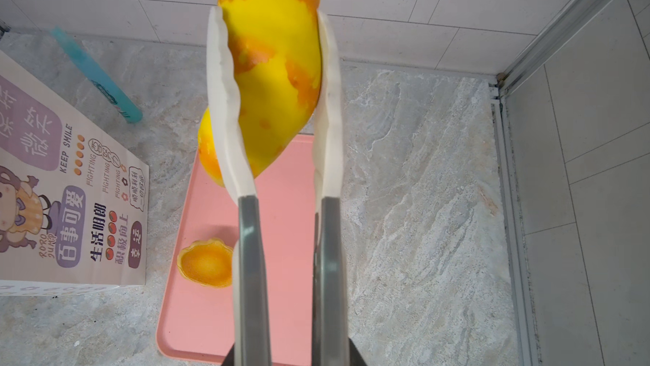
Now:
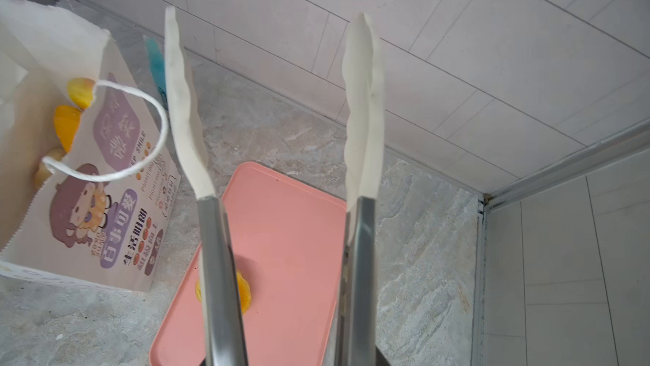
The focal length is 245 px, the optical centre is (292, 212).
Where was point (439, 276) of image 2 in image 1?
[452, 185]
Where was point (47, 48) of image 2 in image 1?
out of view
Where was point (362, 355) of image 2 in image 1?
on the gripper
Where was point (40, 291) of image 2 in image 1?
[51, 308]
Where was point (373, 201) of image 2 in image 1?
moved
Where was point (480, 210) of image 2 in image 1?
[494, 95]
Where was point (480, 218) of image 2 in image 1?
[496, 105]
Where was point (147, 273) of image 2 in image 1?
[134, 266]
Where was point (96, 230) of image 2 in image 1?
[39, 232]
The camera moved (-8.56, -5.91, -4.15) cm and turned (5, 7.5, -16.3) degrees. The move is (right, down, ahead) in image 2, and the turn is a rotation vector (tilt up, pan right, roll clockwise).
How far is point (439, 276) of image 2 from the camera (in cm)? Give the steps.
Same point in image 1: (452, 185)
Lens distortion: small
Corrected for the turn = (452, 185) rotated by (-5, -7.5, 16.3) degrees = (408, 246)
Parallax in x = 408 - 439 = -31 px
Pixels from centre = 408 - 292 = 116 px
Depth = (focal length * move right - pixels from centre * move ahead) / parallax = (245 * (-8.56) - 116 * (-4.15)) / (-31) = (-2097.2 - (-481.4)) / (-31) = -1615.8 / (-31) = 52.1 cm
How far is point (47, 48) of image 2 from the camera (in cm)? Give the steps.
Same point in image 1: out of view, so can't triangulate
Depth by eye ~ 26.0 cm
